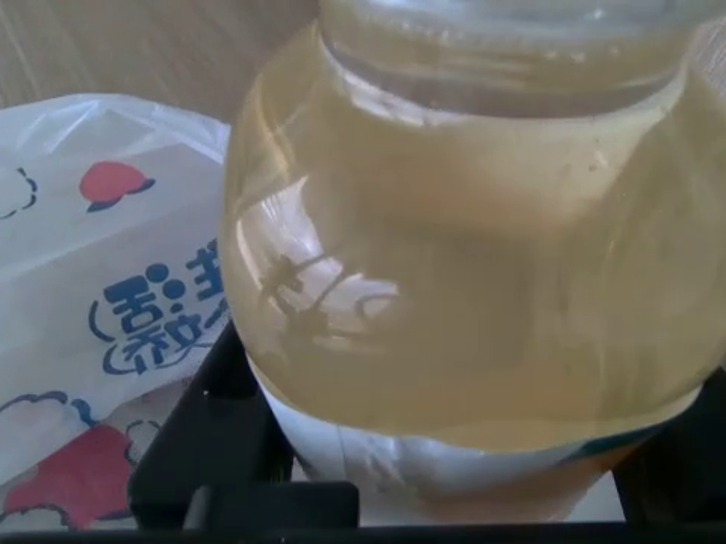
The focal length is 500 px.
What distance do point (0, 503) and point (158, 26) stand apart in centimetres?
31.8

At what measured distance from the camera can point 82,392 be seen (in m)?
0.20

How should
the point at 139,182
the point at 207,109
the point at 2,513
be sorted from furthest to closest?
the point at 207,109, the point at 139,182, the point at 2,513

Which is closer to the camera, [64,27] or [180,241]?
[180,241]

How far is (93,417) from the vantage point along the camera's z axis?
18.9 centimetres

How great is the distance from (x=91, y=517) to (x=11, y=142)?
14.7cm

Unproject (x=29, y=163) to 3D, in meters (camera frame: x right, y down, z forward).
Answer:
(-0.134, -0.044, 0.205)

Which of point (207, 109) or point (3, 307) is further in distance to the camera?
point (207, 109)

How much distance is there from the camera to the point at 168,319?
0.21 metres

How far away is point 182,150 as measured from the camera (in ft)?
0.74

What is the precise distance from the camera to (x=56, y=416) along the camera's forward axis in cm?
19.0

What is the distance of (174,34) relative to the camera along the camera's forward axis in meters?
0.36

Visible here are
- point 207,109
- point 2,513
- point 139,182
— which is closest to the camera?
point 2,513

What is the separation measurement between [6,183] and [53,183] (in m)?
0.02

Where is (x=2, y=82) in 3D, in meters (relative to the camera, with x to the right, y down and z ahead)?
(-0.224, -0.118, 0.317)

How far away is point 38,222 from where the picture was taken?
0.685 feet

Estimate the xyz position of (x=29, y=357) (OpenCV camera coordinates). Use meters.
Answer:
(-0.131, 0.034, 0.201)

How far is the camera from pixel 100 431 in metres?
0.19

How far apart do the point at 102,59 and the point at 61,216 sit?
17.7 cm

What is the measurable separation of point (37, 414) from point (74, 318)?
0.04m

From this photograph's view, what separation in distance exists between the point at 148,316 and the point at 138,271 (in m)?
0.02

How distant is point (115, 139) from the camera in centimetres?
21.6

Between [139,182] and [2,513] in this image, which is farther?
[139,182]
